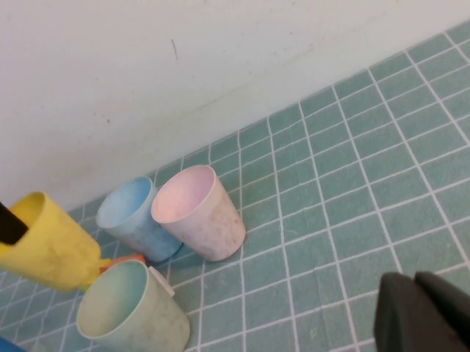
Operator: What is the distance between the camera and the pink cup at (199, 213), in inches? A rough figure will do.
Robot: Estimated at 16in.
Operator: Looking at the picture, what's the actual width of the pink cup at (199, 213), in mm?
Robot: roughly 66mm
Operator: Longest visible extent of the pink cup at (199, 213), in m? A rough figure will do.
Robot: 0.10m, roughly.
